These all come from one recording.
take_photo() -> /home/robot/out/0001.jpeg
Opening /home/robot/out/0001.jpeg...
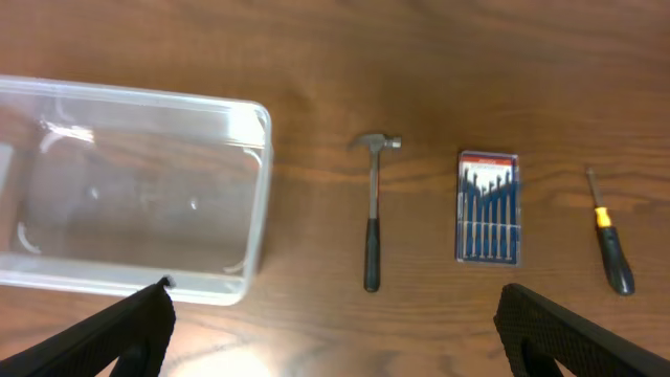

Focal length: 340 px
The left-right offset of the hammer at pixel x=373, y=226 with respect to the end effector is 4.6 cm to the right.
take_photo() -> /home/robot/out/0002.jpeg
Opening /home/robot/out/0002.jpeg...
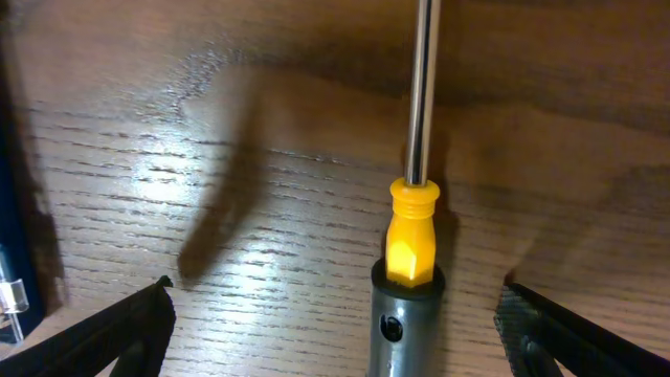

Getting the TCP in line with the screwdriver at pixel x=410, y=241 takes 1.8 cm to the right and 2.9 cm up.
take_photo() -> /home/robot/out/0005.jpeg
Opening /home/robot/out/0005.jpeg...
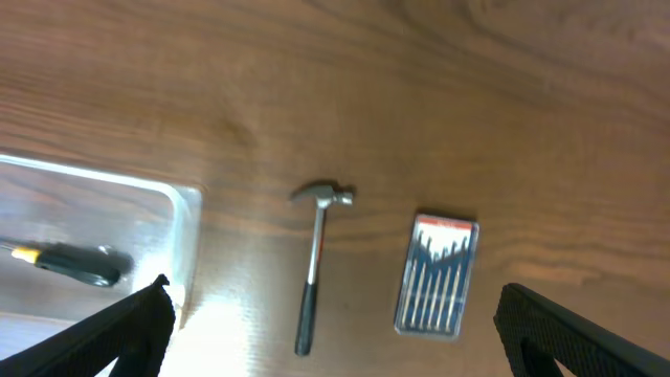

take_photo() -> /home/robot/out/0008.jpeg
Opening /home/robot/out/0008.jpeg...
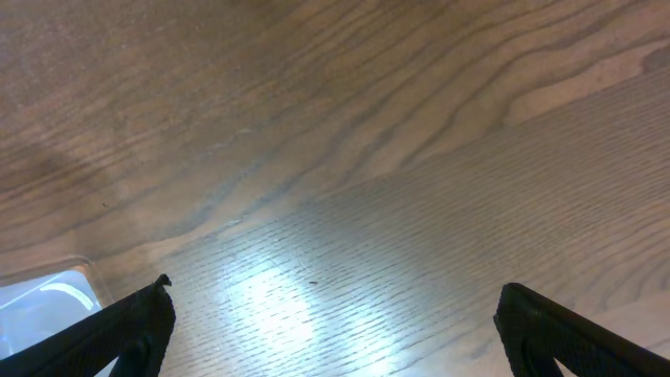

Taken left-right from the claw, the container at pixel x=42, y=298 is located 21.9 cm to the left.
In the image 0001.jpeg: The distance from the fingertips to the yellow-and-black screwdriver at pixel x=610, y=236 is 43.8 cm.
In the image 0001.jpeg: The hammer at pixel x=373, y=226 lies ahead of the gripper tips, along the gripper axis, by 26.9 cm.
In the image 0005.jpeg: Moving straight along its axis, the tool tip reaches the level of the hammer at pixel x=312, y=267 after 22.4 cm.
